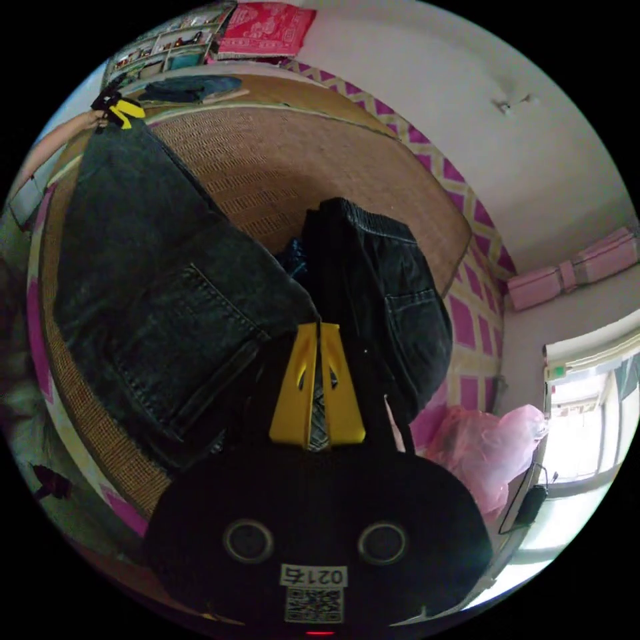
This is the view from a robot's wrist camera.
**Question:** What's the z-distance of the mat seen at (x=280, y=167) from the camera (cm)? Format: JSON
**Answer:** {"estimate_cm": 32.3}

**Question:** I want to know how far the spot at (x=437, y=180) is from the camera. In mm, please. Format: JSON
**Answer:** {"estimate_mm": 1048}

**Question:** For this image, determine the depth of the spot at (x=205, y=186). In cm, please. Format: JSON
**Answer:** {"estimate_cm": 23.7}

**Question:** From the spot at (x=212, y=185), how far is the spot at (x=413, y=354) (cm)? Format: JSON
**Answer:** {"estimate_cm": 42.0}

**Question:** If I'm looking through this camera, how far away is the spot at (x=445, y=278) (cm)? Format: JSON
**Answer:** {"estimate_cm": 54.5}

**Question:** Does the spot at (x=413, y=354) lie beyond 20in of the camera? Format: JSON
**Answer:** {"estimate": false}

